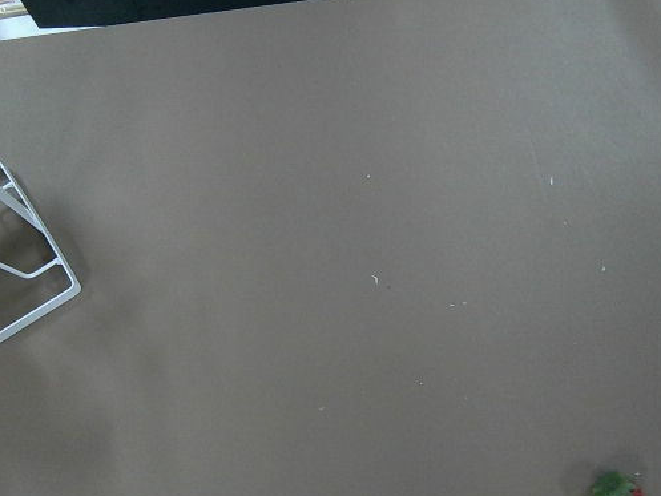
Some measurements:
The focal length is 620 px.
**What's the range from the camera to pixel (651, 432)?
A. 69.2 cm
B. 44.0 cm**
B. 44.0 cm

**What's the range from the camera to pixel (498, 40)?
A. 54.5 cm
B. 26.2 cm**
A. 54.5 cm

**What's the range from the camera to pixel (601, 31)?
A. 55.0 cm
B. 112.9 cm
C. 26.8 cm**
A. 55.0 cm

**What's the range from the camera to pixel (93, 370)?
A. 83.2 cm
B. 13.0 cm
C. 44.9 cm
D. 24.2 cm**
C. 44.9 cm

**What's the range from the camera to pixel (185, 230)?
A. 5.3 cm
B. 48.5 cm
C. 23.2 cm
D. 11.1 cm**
B. 48.5 cm

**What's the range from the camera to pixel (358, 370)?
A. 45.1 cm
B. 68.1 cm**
A. 45.1 cm

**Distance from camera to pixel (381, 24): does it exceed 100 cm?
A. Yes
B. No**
B. No

